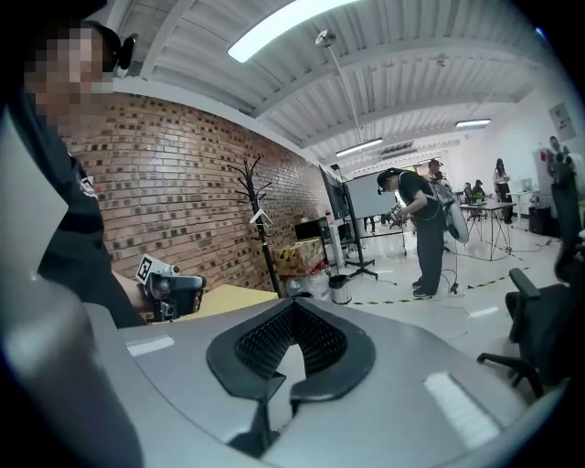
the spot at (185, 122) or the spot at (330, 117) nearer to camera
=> the spot at (185, 122)
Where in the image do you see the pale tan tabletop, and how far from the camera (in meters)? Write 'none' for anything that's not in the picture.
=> (232, 297), 0.77 metres
